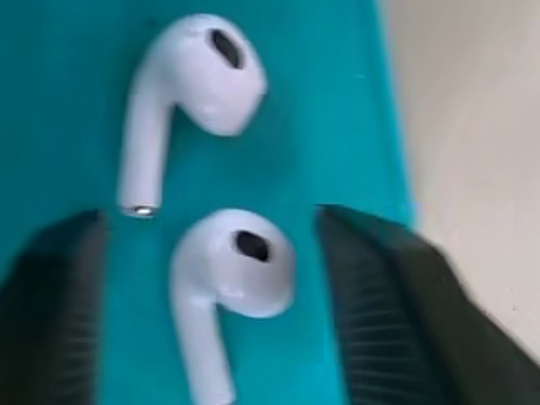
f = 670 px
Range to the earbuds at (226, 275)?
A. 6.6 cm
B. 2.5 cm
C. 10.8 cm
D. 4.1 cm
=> C.
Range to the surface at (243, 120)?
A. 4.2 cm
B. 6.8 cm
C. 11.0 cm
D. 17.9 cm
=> C.
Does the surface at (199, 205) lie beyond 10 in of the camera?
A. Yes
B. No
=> B.
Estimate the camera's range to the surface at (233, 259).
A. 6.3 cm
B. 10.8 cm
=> B.
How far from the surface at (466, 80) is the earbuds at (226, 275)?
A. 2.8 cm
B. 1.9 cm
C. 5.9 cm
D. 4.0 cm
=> C.
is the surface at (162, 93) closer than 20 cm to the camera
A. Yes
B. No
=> A.
